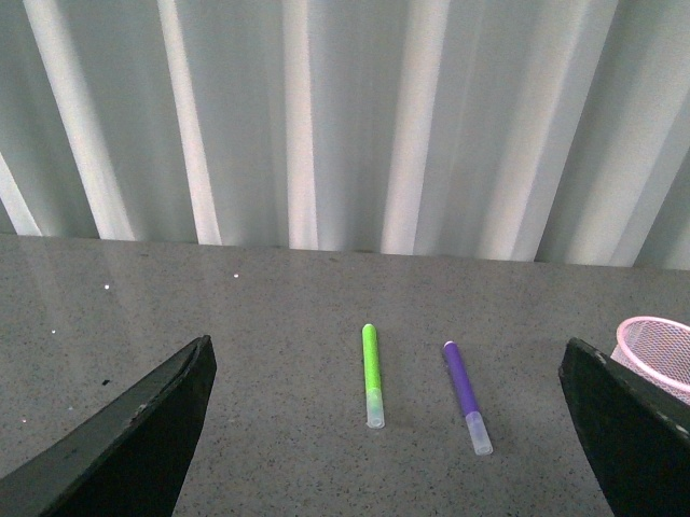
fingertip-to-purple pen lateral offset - Right: 111 millimeters
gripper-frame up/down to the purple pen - Down: 253 millimeters
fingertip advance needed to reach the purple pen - 233 millimeters
